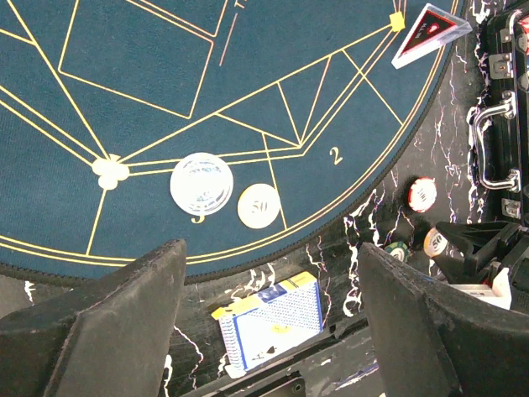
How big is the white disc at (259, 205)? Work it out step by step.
Physical size ≈ 4.0 cm
Edges: (259, 184), (259, 228)
Size in the image = 228 − 184 = 44 px
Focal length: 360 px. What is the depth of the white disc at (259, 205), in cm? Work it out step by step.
Depth = focal length × physical size / size in the image = 360 × 4.0 / 44 = 32.7 cm
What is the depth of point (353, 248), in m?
0.399
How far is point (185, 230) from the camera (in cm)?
29.5
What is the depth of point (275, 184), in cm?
32.5
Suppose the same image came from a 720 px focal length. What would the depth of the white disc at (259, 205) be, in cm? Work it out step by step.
Depth = focal length × physical size / size in the image = 720 × 4.0 / 44 = 65.5 cm
